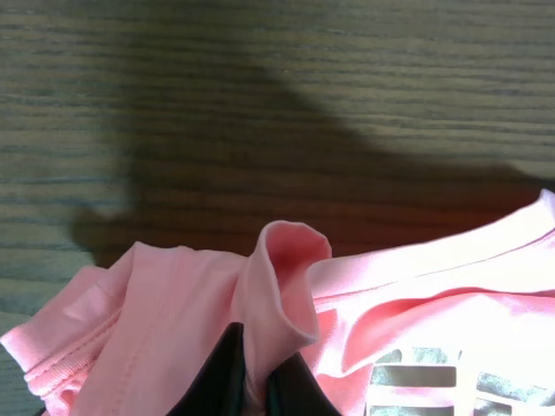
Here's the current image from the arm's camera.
The distance from the camera to the spot at (359, 158) is 19 centimetres.
The depth of the spot at (154, 136) is 17 centimetres.
Judging by eye, the spot at (224, 250) is 18 centimetres from the camera.
The depth of the spot at (272, 160) is 18 centimetres.
